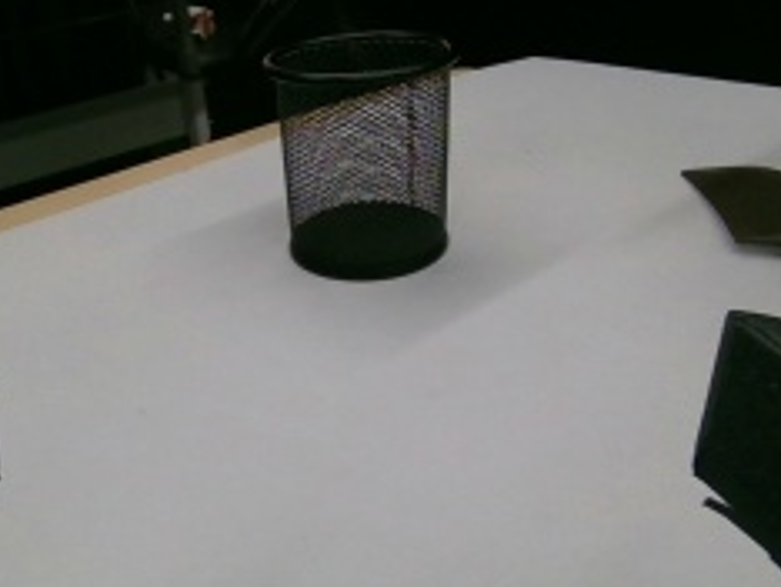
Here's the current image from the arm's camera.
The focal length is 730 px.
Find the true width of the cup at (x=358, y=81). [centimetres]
7.5 centimetres.
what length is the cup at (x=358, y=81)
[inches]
4.9 inches.
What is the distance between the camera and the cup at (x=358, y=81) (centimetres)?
30.1 centimetres.
